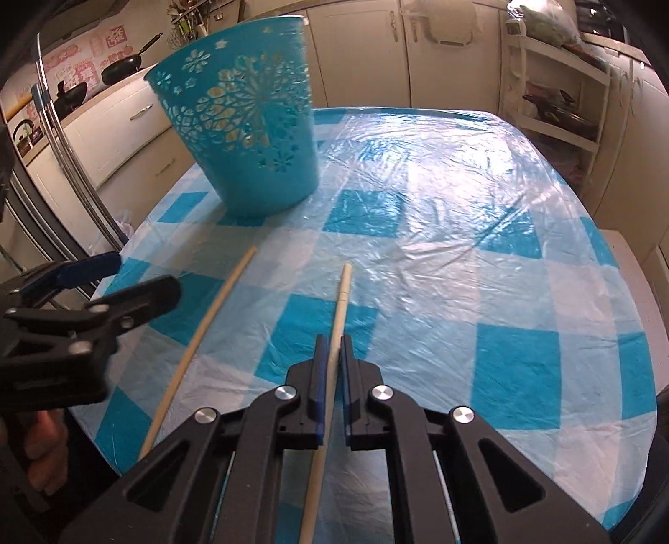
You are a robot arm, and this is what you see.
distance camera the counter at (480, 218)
6.7 inches
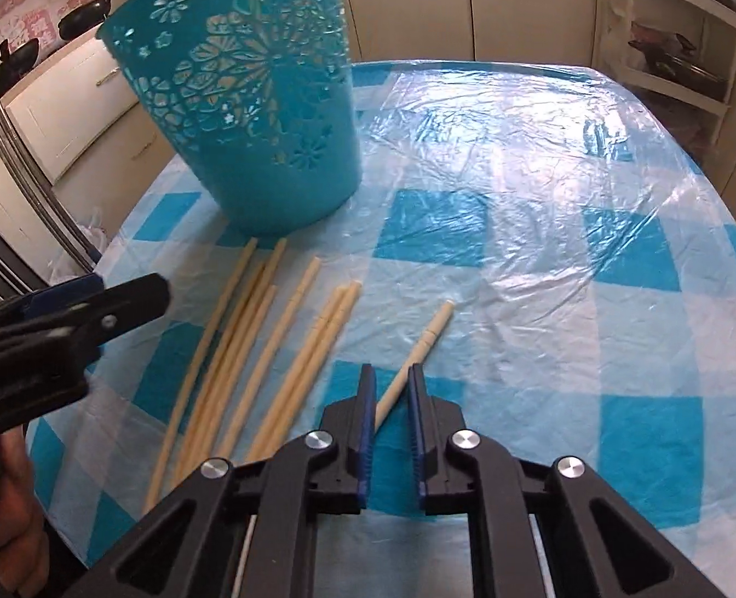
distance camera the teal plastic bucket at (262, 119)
5.2 inches
